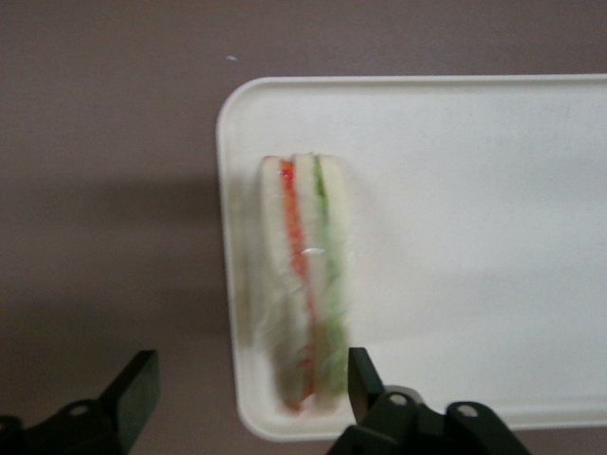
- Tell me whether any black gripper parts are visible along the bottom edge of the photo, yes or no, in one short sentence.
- Yes, black gripper parts are visible along the bottom edge.
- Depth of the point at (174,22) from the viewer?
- 0.227 m
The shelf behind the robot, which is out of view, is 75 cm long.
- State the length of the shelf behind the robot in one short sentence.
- The shelf behind the robot is 75 cm long.
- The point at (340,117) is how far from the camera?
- 0.243 m
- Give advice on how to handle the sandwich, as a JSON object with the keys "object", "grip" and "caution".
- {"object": "sandwich", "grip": "close gently on its two long sides", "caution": "it is soft, so avoid squeezing hard"}
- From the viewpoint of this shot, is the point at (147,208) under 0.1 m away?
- No
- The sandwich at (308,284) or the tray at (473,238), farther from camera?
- The tray
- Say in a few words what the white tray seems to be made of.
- Smooth, rigid plastic, apparently
